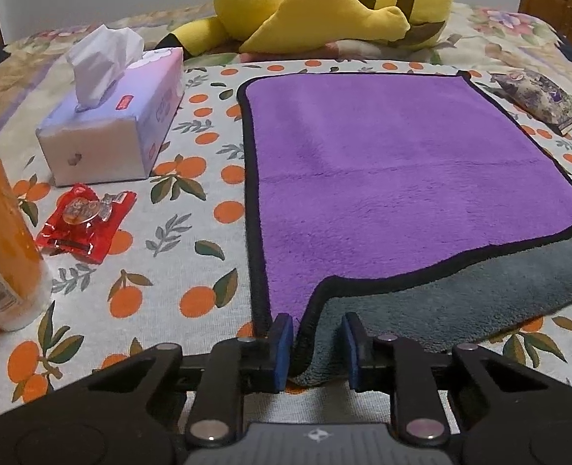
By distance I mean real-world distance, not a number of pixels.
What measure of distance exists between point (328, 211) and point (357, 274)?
0.05m

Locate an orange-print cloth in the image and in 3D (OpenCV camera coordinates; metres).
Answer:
(199, 241), at (-0.054, 0.006, 0.222)

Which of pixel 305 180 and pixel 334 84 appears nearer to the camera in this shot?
pixel 305 180

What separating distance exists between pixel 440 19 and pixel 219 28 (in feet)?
1.17

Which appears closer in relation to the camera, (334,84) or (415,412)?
(415,412)

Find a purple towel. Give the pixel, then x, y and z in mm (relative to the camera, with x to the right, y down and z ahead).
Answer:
(390, 172), at (78, -45, 263)

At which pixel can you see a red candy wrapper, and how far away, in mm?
(86,221), 217 mm

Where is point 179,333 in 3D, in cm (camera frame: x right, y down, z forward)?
(-5.6, 5.1, 17.9)

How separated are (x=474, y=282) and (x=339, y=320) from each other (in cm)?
8.0

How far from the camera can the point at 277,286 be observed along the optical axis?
0.632 ft

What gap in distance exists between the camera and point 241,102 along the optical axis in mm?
344

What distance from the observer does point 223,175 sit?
0.877 feet

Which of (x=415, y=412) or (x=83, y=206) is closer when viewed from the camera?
(x=415, y=412)

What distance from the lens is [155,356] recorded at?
91mm

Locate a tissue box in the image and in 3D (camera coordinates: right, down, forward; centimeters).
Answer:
(115, 118), at (-12.1, -7.9, 22.9)

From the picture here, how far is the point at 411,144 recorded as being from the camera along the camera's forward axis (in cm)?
29.2

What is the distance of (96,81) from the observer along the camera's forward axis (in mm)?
225

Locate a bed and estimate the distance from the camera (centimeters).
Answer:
(503, 35), 69.3 centimeters

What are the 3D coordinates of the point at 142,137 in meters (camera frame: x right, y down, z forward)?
(-0.105, -0.068, 0.245)

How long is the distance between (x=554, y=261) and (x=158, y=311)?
23.9cm

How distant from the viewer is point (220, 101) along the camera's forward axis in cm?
35.7

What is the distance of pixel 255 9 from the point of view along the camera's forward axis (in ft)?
1.46
